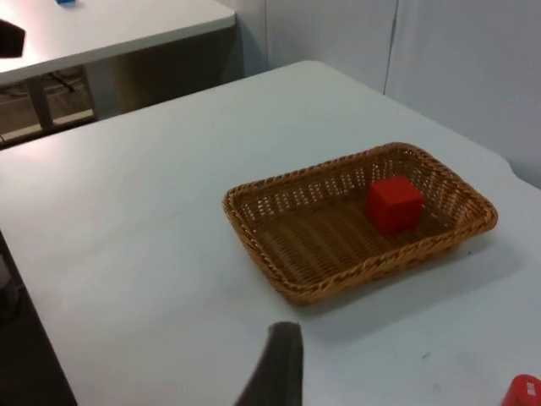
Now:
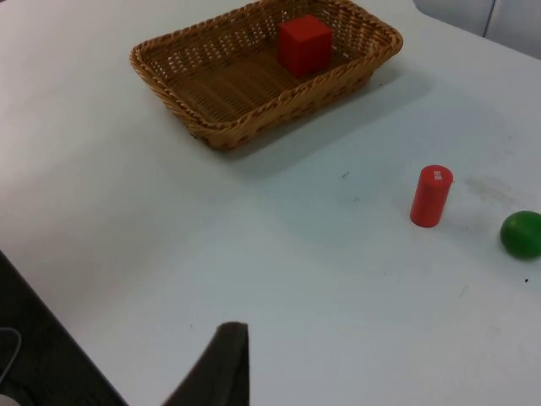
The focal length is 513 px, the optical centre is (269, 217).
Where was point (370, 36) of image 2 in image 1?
[463, 204]
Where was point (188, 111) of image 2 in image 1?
[270, 266]
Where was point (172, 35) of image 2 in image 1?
[265, 181]
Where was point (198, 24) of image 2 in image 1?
[291, 173]
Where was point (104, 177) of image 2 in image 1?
[179, 318]
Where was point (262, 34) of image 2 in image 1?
[351, 184]
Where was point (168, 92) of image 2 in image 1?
[254, 243]
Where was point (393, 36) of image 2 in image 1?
[487, 210]
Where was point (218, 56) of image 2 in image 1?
[306, 202]
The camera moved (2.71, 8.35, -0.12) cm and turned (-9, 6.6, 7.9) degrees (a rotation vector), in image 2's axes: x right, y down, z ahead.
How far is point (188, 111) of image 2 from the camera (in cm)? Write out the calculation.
Same point in image 1: (270, 266)
Lens distortion: small
Corrected for the turn = (270, 266) rotated by (9, -6.6, -7.9) degrees = (212, 189)
Shift in y = 189 - 111 = 78 px
Pixels from centre = 189 - 217 = -28 px
Depth = (focal length × move down - pixels from centre × move ahead) / shift = (513 × 8.35 - (-28) × (-0.12)) / 78 = (4283.55 - 3.36) / 78 = 4280.19 / 78 = 54.9 cm
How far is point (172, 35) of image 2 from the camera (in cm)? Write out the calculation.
Same point in image 1: (265, 181)
Lens distortion: small
Corrected for the turn = (265, 181) rotated by (9, -6.6, -7.9) degrees = (194, 103)
Shift in y = 103 - 35 = 68 px
Pixels from centre = 103 - 217 = -114 px
Depth = (focal length × move down - pixels from centre × move ahead) / shift = (513 × 8.35 - (-114) × (-0.12)) / 68 = (4283.55 - 13.68) / 68 = 4269.87 / 68 = 62.8 cm
